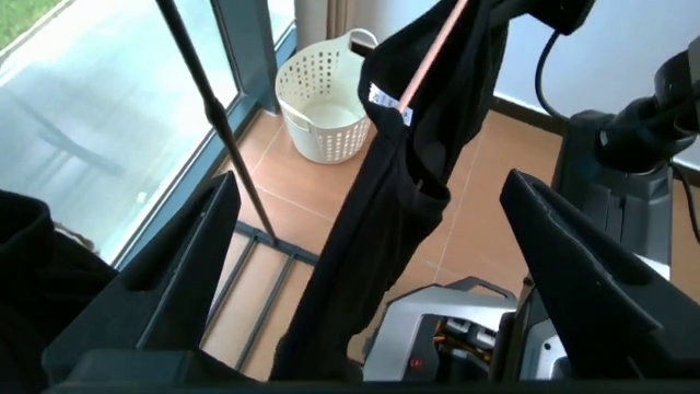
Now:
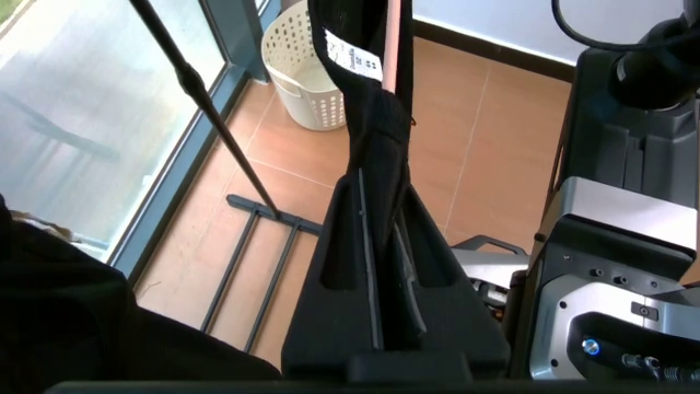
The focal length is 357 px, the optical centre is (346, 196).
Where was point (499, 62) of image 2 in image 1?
[497, 113]
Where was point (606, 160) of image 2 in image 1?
[590, 215]
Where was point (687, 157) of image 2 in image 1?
[661, 217]
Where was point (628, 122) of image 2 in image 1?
[610, 182]
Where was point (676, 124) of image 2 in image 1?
[652, 187]
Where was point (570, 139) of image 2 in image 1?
[558, 193]
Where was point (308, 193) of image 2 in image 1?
[307, 223]
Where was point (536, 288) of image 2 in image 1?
[523, 330]
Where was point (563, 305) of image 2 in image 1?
[548, 347]
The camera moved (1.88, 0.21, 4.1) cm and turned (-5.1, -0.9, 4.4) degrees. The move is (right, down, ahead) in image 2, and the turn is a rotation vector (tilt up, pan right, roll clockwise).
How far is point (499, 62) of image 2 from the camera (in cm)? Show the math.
In image 1: (497, 113)
Lens distortion: small
Without the rotation = (497, 113) rotated by (5.1, 0.9, -4.4) degrees = (500, 66)
Shift in y = 66 − 62 = 4 px, too small to triangulate
Estimated depth ≈ 172.2 cm
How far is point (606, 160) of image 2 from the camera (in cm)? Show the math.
In image 1: (590, 215)
Lens distortion: small
Without the rotation = (590, 215) rotated by (5.1, 0.9, -4.4) degrees = (598, 164)
Shift in x = 598 − 606 = -8 px, too small to triangulate
Estimated depth ≈ 44.2 cm
